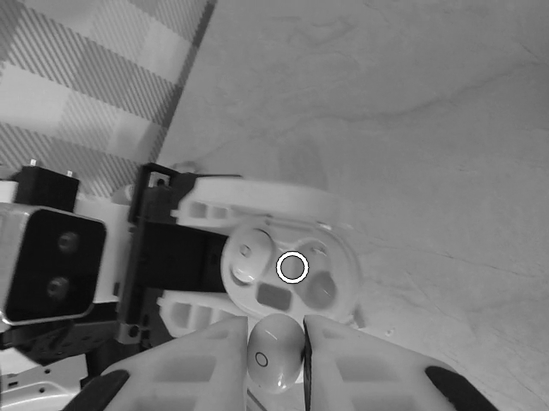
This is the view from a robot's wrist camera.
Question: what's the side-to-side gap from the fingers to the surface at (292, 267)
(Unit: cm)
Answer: 0.6 cm to the right.

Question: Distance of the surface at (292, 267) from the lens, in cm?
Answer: 12.7 cm.

